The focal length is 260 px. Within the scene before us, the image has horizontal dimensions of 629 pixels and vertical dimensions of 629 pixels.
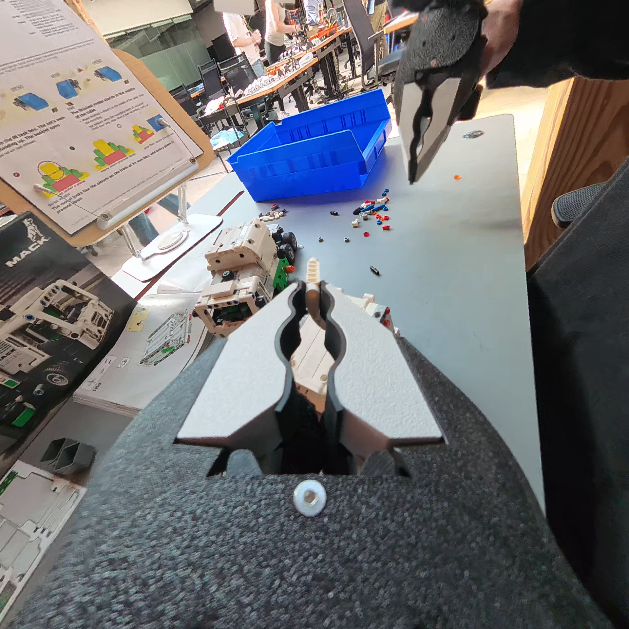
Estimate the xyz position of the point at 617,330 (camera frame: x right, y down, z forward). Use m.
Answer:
(0.194, 0.010, 0.169)

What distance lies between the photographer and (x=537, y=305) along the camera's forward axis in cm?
25.3

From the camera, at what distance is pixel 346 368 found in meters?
0.08

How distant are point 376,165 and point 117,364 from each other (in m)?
0.58

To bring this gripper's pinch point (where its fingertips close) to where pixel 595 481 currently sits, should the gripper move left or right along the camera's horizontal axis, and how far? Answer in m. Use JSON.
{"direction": "right", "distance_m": 0.168}

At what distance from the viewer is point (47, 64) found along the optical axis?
42.1 centimetres

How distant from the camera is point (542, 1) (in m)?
0.26

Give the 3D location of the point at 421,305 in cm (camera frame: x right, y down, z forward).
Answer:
(11.5, -1.0, 28.5)

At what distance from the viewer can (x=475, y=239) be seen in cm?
32.1

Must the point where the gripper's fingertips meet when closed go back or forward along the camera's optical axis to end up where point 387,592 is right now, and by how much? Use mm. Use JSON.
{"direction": "back", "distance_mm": 113}

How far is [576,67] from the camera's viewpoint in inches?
11.22

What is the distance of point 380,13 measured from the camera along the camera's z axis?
3409 millimetres

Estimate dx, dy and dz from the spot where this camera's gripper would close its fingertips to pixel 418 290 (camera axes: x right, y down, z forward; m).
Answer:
(0.118, -0.012, 0.146)

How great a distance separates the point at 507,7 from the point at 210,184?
3751 millimetres

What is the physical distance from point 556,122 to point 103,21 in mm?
8105

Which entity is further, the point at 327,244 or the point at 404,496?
the point at 327,244

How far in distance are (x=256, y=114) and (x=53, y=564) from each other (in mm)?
3686

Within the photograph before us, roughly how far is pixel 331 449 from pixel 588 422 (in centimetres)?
17.2

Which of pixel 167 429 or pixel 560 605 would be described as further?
pixel 167 429

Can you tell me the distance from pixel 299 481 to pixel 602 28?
0.47 metres

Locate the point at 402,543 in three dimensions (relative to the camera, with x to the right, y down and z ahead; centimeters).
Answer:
(1.5, 3.8, 4.4)

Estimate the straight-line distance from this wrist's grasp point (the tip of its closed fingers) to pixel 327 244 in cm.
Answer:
28.0

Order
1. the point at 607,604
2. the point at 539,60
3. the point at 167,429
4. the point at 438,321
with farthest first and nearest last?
the point at 539,60, the point at 438,321, the point at 607,604, the point at 167,429

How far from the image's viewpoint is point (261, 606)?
0.04 metres

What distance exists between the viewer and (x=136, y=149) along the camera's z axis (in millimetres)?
470

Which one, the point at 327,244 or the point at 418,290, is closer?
the point at 418,290

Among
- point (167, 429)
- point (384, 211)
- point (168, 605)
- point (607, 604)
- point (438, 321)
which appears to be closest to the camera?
point (168, 605)
